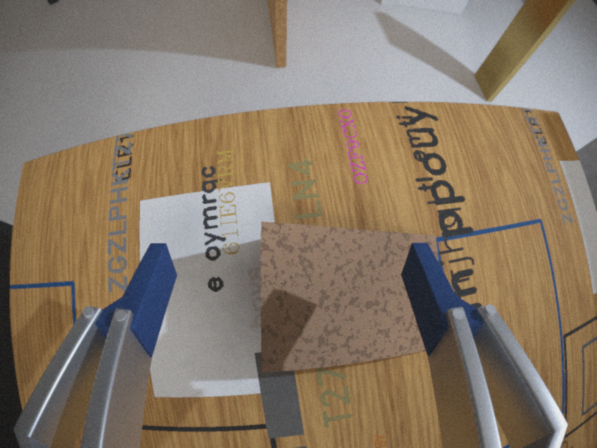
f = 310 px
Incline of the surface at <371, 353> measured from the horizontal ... 18 degrees
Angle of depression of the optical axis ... 75 degrees
